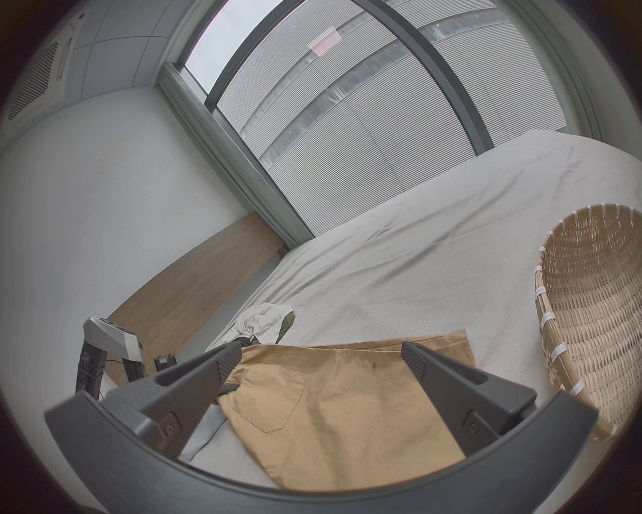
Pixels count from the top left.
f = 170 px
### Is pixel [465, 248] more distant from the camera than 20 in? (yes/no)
no

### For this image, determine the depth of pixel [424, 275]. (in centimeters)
about 32 cm

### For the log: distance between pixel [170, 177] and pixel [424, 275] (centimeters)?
about 162 cm

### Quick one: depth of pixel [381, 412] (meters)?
about 0.16 m

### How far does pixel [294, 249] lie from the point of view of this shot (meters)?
about 1.43 m

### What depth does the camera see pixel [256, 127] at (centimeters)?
about 113 cm

